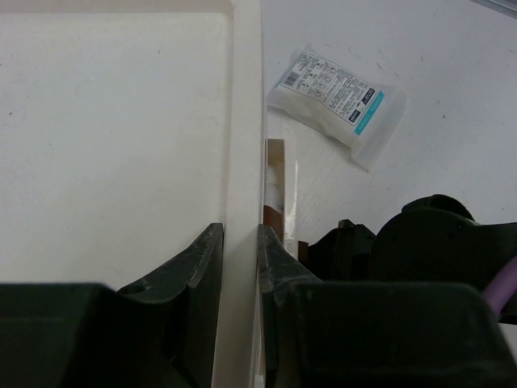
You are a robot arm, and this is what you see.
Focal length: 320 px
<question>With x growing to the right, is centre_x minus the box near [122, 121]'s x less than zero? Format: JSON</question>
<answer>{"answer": "no"}</answer>
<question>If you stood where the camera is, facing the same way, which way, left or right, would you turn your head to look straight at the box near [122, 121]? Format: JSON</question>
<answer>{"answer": "left"}</answer>
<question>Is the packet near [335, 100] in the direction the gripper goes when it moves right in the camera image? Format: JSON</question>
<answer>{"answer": "yes"}</answer>
